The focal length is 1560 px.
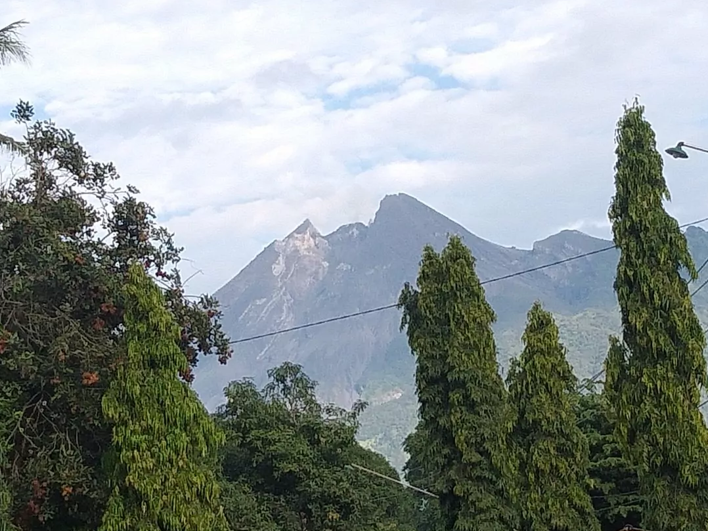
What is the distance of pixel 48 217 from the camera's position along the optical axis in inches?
1099

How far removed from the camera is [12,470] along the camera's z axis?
87.1 feet

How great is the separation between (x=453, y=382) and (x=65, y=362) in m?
12.1

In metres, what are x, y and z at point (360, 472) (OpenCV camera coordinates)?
(0.25, 8.19, 61.53)

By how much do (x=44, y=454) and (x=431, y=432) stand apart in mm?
12246

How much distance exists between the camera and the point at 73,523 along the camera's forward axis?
29.3 metres

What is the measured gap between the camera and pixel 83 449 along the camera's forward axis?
1114 inches

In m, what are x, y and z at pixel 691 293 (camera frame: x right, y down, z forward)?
(6.77, 0.55, 30.93)

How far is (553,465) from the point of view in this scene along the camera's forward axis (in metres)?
34.5

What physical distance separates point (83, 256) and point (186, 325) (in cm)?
288

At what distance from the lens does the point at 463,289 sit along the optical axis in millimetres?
37266

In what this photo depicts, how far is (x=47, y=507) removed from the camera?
28.1 m

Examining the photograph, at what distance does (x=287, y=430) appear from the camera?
60528 millimetres

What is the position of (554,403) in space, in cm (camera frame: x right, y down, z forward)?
(451, 312, 3485)

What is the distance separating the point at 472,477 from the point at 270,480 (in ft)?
78.5

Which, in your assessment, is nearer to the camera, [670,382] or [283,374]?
[670,382]

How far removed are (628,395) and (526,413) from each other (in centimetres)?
560

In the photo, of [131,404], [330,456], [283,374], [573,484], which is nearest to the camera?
[131,404]

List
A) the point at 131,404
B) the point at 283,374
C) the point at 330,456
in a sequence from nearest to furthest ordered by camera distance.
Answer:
the point at 131,404 < the point at 330,456 < the point at 283,374

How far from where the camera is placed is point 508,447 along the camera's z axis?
35865 mm

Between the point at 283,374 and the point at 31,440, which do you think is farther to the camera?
the point at 283,374

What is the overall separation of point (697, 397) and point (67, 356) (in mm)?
11612

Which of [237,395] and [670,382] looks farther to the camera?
[237,395]
